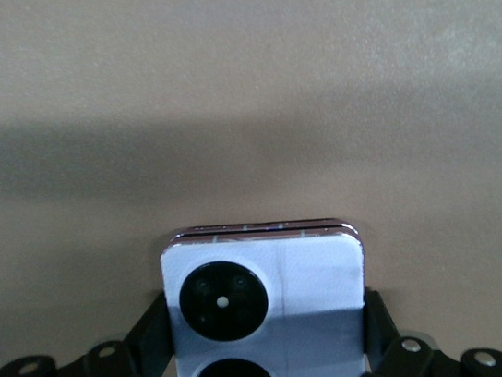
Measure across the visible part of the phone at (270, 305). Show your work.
True span ≈ 7.1 cm
Endpoints: (167, 307), (363, 305)
Span in the image = sqrt((363 - 167)^2 + (307 - 305)^2) = 196 px
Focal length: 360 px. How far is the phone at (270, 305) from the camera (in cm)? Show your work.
Distance = focal length * true span / span in the image = 360 * 7.1 / 196 = 13.0 cm
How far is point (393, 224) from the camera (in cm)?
14.0
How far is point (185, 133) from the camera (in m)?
0.130
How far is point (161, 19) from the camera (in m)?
0.122
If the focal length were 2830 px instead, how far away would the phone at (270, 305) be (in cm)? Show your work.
Distance = focal length * true span / span in the image = 2830 * 7.1 / 196 = 102.5 cm
